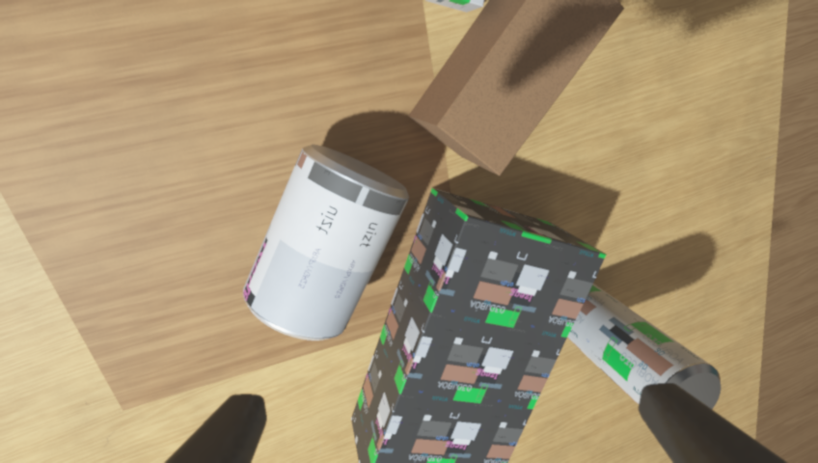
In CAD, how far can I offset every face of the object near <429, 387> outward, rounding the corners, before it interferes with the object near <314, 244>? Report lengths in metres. around 0.03 metres
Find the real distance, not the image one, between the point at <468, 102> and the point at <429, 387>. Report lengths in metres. around 0.19 metres
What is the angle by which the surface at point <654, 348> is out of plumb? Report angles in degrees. around 0°
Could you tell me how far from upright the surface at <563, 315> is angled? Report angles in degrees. around 90°
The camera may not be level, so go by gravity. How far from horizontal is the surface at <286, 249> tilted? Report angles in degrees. around 43°
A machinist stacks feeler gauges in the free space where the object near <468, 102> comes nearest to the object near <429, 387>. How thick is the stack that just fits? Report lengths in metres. around 0.03 metres
